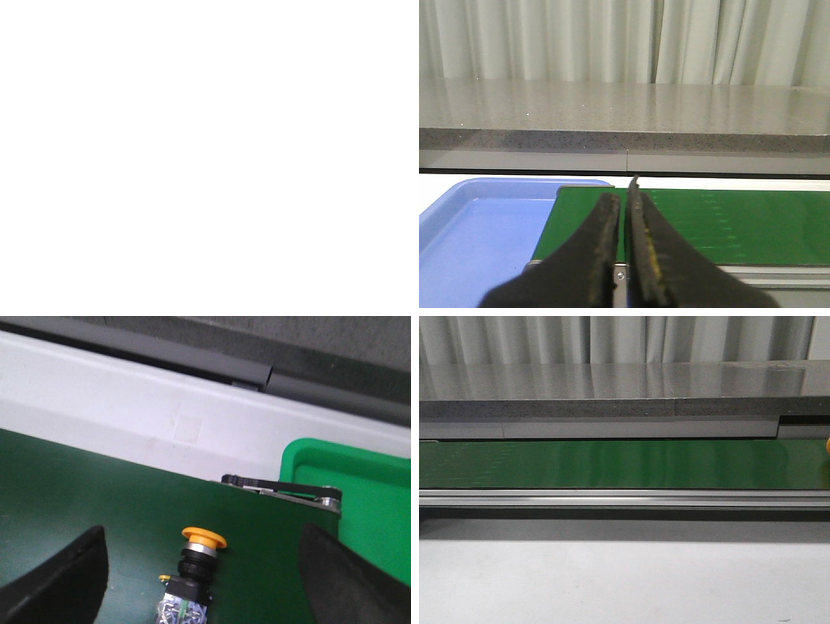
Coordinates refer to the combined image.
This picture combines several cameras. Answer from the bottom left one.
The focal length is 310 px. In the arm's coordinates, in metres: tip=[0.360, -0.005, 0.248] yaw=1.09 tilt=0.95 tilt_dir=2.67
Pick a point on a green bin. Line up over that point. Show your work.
Green bin: at (366, 502)
Going straight down, the gripper lands at: (213, 615)
Offset right in the picture ≈ 0.185 m
Offset up in the picture ≈ 0.127 m
Picture right, in the arm's axes = (cos(yaw), sin(yaw)) = (cos(1.09), sin(1.09)) = (0.462, 0.887)
Picture up, in the arm's axes = (-sin(yaw), cos(yaw)) = (-0.887, 0.462)
Move = offset right × picture right + offset up × picture up = 0.185 × (0.462, 0.887) + 0.127 × (-0.887, 0.462) = (-0.027, 0.223) m
New position = tip + move = (0.360, -0.005) + (-0.027, 0.223) = (0.333, 0.218) m
Length of the move = √((-0.027)² + 0.223²) = 0.225 m
Lined up before moving (within 0.02 m)? 0.225 ≥ 0.02, so no
